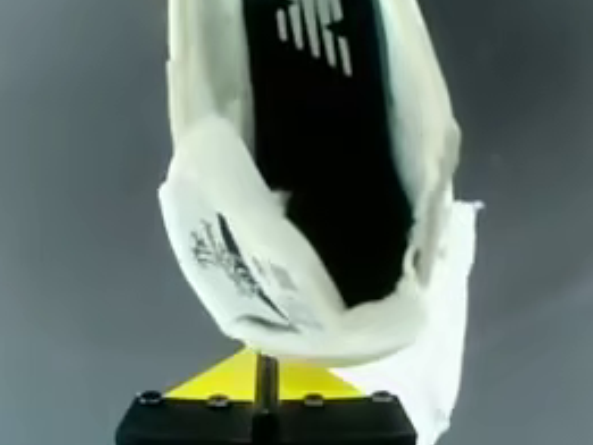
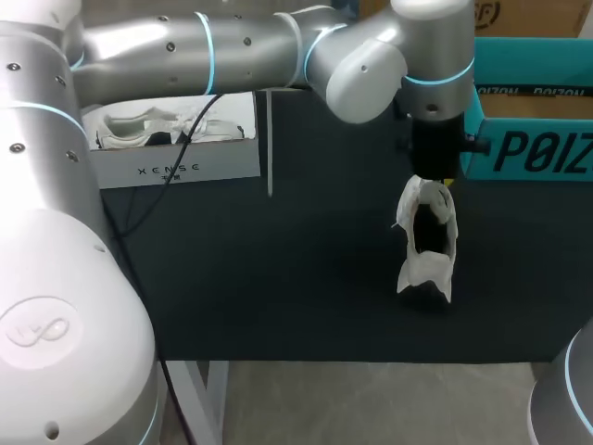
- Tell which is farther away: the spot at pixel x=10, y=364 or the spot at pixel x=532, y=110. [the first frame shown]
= spot at pixel x=10, y=364
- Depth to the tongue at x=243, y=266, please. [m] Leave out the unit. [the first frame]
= 0.115
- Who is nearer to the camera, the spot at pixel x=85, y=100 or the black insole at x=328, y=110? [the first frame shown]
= black insole at x=328, y=110
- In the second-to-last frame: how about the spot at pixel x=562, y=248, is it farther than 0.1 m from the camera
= yes
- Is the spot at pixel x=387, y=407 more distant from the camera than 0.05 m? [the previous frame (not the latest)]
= yes
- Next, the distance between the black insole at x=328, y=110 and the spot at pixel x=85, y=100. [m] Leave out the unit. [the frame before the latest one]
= 0.145
